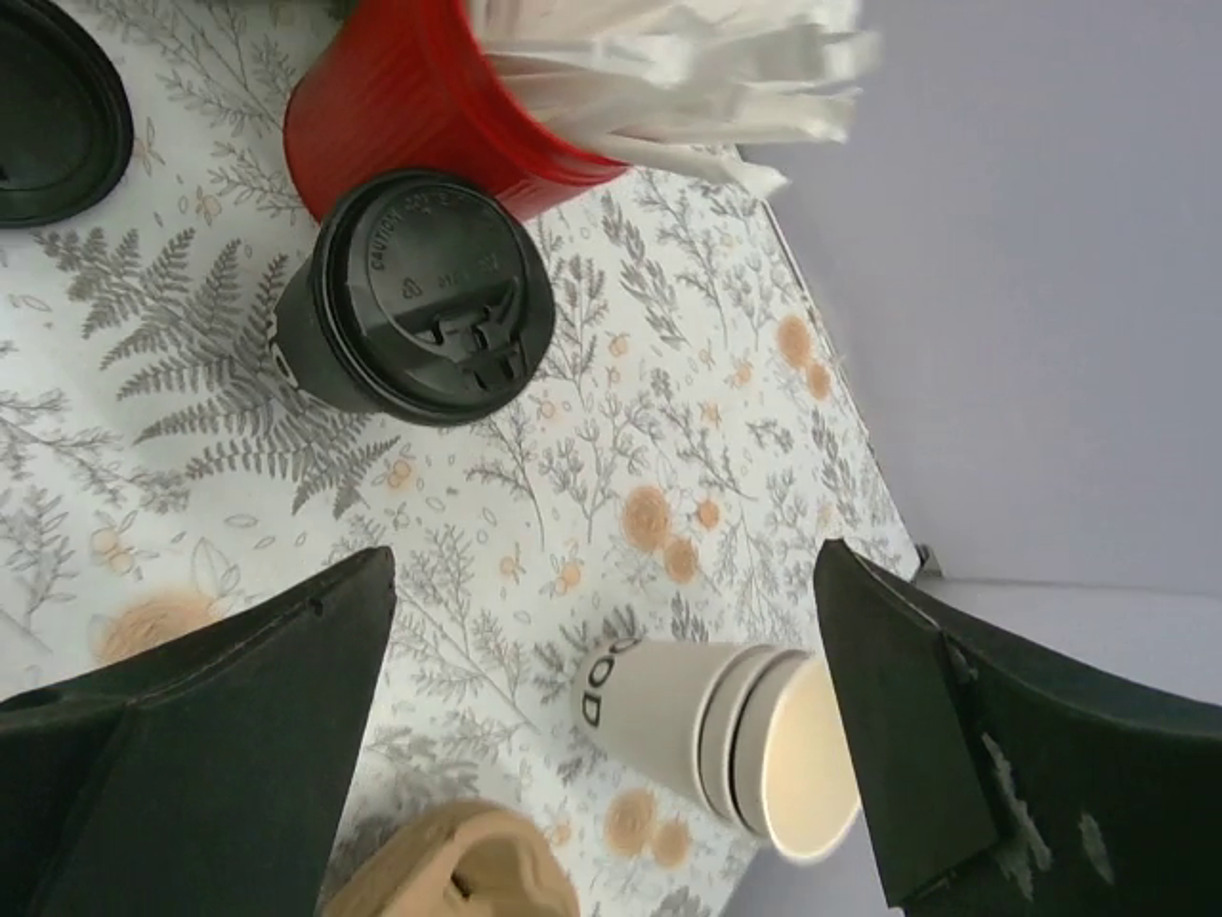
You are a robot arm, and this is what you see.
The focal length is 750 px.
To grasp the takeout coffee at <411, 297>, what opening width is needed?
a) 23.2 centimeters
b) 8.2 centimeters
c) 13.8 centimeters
b)
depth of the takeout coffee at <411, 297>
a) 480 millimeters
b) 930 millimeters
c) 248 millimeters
c)
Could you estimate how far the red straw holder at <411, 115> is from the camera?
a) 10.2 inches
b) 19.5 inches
a)
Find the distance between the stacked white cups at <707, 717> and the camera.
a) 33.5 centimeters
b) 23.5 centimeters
a)
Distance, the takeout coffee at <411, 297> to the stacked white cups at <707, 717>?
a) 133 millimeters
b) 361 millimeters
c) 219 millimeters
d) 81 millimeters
c)
